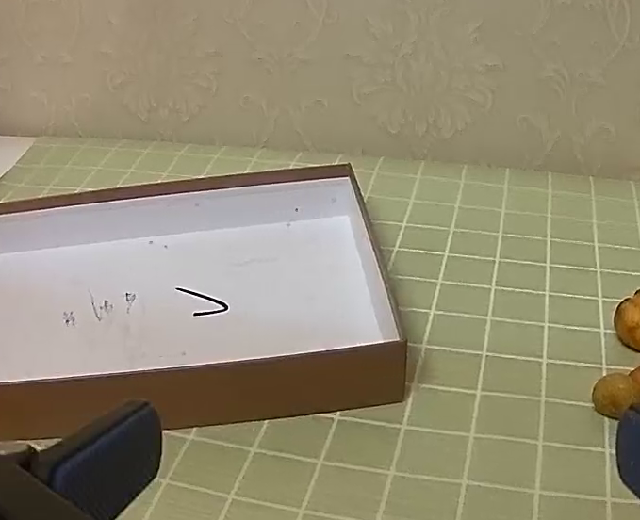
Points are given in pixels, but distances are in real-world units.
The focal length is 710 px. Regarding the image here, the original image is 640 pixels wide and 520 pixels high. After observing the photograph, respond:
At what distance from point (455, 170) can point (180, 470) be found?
36.0 cm

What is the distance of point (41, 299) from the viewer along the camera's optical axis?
483mm

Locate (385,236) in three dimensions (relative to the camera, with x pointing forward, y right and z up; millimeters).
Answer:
(528, 49, 17)

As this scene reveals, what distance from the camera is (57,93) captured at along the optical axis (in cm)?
71.3

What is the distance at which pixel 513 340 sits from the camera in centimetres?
42.4

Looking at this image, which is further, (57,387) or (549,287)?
(549,287)

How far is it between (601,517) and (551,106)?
38.7 cm

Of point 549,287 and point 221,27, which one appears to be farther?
point 221,27

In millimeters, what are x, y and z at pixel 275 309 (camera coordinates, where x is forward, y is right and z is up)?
(461, -29, -32)

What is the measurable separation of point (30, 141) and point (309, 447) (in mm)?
514

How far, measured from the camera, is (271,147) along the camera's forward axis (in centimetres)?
68.1

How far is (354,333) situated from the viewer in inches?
17.15

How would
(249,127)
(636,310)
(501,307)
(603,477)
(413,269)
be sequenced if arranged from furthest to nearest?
1. (249,127)
2. (413,269)
3. (501,307)
4. (636,310)
5. (603,477)

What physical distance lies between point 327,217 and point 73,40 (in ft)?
1.153

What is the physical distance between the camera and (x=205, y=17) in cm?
62.4

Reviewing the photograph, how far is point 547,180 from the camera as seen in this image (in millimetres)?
579

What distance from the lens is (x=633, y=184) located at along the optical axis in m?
0.571

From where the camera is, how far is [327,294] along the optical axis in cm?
47.1

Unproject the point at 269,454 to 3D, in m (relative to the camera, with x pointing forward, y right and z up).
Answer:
(0.361, -0.028, -0.102)

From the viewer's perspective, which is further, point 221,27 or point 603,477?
point 221,27

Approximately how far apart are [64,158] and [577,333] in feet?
1.662

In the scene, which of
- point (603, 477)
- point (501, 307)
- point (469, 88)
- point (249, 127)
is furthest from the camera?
point (249, 127)

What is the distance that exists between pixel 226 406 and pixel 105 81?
445mm
